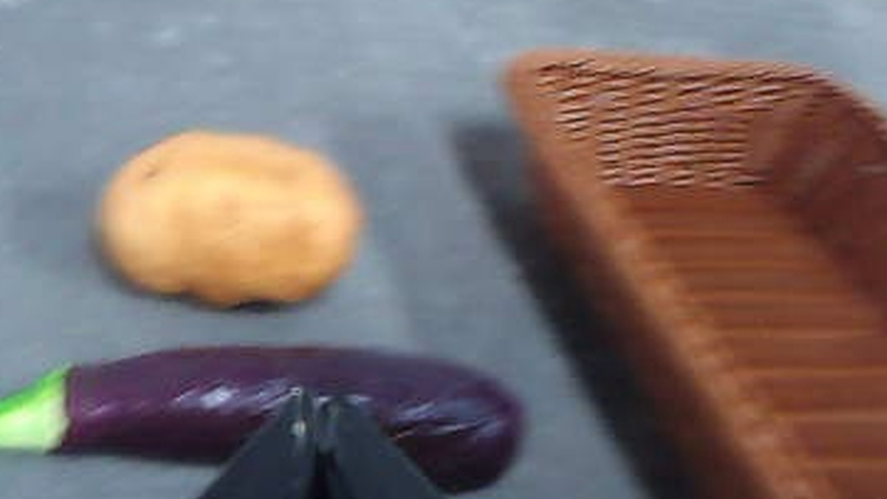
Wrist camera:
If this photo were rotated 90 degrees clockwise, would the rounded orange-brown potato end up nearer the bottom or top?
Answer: top
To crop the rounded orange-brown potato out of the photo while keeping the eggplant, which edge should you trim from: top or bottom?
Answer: top
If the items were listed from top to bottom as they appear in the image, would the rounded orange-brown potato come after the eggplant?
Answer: no
